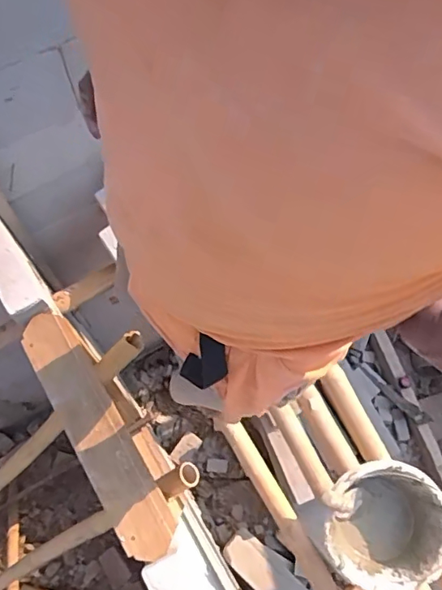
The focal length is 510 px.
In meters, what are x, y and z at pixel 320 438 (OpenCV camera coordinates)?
(0.260, 0.376, 1.339)

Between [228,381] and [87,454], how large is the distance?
67.1cm

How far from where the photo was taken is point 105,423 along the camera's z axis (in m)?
1.058

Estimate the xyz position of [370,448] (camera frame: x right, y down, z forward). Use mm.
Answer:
(369, 380, 1270)

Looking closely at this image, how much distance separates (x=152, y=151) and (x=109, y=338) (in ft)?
7.618

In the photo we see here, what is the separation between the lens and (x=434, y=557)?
1081 mm

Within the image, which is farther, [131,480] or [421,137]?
[131,480]

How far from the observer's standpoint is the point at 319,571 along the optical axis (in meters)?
1.257

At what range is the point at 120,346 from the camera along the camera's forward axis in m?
1.259

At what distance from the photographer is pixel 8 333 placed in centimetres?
147.3

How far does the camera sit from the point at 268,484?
4.293ft

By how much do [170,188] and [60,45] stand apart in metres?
0.971

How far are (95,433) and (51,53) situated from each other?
799mm

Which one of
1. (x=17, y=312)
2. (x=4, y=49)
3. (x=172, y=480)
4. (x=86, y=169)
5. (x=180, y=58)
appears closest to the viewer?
(x=180, y=58)

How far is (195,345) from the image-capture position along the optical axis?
491 millimetres

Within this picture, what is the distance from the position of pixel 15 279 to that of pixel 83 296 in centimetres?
43.3

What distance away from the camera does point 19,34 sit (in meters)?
0.985

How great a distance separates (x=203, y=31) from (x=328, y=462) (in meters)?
1.270

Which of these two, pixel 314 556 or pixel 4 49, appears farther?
pixel 314 556

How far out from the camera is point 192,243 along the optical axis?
296 mm

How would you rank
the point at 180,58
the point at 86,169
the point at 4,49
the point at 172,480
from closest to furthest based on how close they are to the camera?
the point at 180,58
the point at 4,49
the point at 172,480
the point at 86,169

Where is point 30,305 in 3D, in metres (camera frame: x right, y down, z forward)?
(-0.417, 0.023, 1.102)

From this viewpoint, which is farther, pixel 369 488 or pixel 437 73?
pixel 369 488
